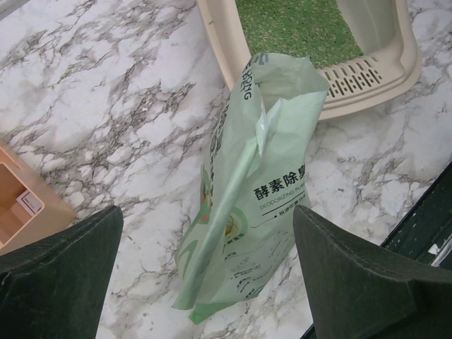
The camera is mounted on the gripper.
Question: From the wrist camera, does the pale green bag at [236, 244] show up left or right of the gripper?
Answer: Right

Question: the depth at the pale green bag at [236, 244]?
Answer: 27.1 centimetres

